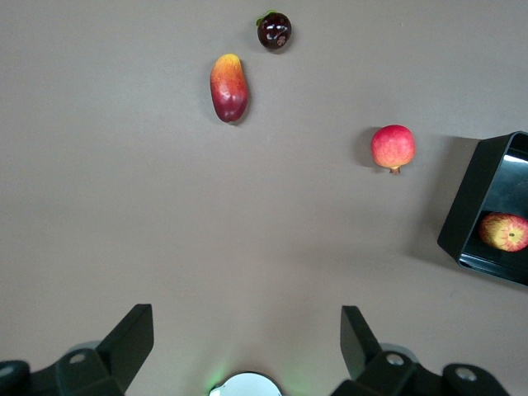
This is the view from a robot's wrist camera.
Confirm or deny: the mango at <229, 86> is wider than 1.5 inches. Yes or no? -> Yes.
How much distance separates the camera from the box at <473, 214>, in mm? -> Approximately 542 millimetres.
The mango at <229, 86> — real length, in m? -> Approximately 0.119 metres.
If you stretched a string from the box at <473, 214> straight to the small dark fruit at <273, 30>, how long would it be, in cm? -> Approximately 46.8 centimetres.
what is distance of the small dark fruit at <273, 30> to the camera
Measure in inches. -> Approximately 21.8 inches.
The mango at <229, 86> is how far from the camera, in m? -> Approximately 0.570 metres.
